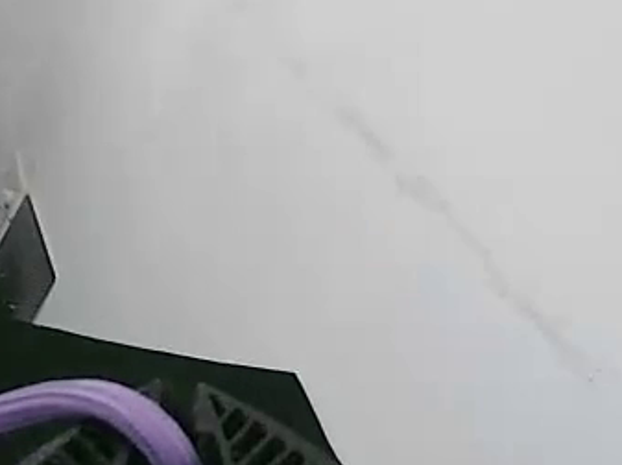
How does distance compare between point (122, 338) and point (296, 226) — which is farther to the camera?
point (122, 338)

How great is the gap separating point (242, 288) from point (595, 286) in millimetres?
440

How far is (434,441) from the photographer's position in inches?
27.72

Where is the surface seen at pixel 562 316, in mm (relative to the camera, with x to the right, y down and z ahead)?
(189, 64, 649)

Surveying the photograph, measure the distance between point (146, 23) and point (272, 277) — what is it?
63.6cm

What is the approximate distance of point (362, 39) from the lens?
92.1 cm

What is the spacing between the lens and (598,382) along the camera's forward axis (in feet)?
2.013

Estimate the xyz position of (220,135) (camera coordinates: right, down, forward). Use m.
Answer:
(-0.120, -0.129, 1.100)

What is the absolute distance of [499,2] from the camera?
78.2 cm

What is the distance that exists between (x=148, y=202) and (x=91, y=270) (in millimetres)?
175

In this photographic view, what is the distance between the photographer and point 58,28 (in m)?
1.700

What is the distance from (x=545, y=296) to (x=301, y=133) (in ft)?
1.273

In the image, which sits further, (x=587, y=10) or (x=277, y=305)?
(x=277, y=305)

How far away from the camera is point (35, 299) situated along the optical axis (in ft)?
4.671

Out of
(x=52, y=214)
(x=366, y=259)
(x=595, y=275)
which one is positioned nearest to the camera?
(x=595, y=275)

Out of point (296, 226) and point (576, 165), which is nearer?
point (576, 165)

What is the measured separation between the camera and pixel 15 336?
61.8 cm

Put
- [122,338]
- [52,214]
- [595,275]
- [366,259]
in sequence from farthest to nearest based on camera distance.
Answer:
[52,214] → [122,338] → [366,259] → [595,275]

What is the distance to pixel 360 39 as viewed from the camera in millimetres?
924

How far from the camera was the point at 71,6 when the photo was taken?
1674 mm

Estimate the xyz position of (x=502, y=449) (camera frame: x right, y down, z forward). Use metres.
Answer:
(0.147, 0.168, 0.655)

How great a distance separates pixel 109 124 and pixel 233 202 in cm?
44.9

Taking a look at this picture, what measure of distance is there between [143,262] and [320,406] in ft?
1.480
